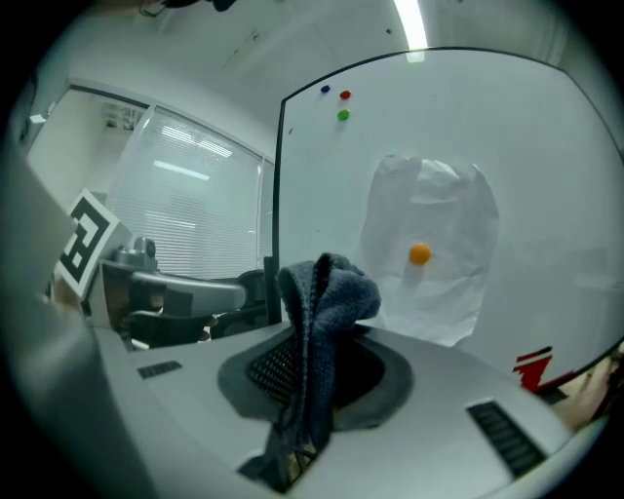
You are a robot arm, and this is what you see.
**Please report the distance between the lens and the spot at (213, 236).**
109.2 cm.

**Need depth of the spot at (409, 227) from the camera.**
20.2 cm.

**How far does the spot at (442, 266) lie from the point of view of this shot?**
17.4 cm.

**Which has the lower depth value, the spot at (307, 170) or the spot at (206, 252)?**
The spot at (307, 170).

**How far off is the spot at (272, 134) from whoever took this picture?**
166.1 cm.

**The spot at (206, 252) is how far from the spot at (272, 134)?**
172.7 cm.

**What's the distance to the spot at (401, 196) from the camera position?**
20.6 cm.

